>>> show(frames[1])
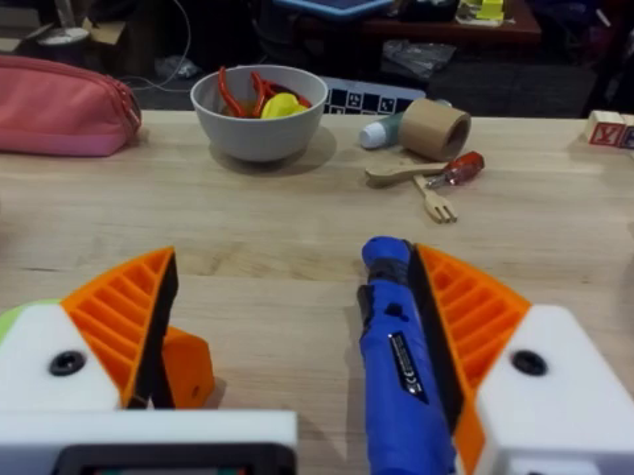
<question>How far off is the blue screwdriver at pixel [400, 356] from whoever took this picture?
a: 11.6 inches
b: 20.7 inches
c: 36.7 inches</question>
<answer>a: 11.6 inches</answer>
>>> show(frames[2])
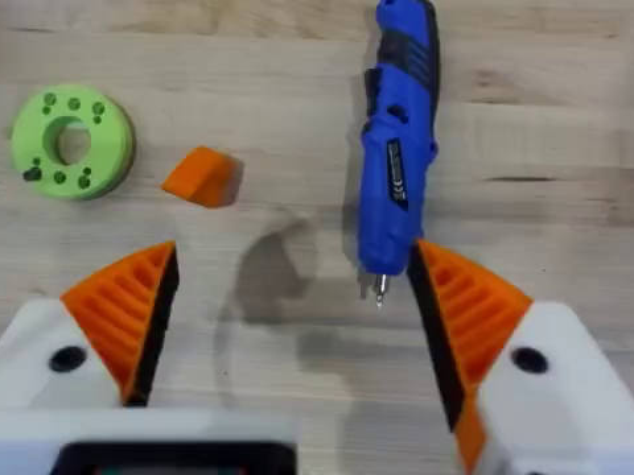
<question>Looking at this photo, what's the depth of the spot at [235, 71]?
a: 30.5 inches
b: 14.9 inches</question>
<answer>b: 14.9 inches</answer>
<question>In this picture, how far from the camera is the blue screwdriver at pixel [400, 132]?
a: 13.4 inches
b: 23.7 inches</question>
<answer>a: 13.4 inches</answer>
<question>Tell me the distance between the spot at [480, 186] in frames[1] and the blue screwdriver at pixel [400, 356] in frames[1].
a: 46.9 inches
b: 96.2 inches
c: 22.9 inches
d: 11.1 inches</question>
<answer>d: 11.1 inches</answer>
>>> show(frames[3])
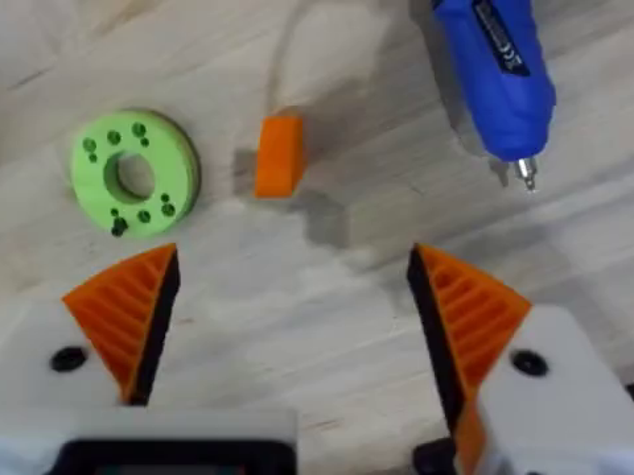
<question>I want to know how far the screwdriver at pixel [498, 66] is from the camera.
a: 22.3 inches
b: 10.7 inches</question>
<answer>b: 10.7 inches</answer>
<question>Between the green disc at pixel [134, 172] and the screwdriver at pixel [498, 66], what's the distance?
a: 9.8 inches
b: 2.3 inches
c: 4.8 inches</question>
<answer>a: 9.8 inches</answer>
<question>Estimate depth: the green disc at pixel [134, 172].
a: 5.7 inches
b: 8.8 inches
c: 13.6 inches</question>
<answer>c: 13.6 inches</answer>
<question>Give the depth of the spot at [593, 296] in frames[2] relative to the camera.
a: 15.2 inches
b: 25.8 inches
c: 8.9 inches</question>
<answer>a: 15.2 inches</answer>
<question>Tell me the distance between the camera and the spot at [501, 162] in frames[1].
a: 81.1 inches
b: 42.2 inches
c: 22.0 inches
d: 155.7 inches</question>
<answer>c: 22.0 inches</answer>
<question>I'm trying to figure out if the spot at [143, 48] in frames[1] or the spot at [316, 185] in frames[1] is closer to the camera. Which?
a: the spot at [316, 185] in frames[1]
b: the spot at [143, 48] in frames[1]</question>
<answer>a: the spot at [316, 185] in frames[1]</answer>
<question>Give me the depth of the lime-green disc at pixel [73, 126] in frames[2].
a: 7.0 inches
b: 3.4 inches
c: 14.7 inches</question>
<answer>c: 14.7 inches</answer>
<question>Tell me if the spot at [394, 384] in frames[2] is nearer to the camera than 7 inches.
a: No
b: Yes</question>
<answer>a: No</answer>
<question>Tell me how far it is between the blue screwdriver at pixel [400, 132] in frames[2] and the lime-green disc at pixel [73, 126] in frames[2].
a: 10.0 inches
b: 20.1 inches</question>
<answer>a: 10.0 inches</answer>
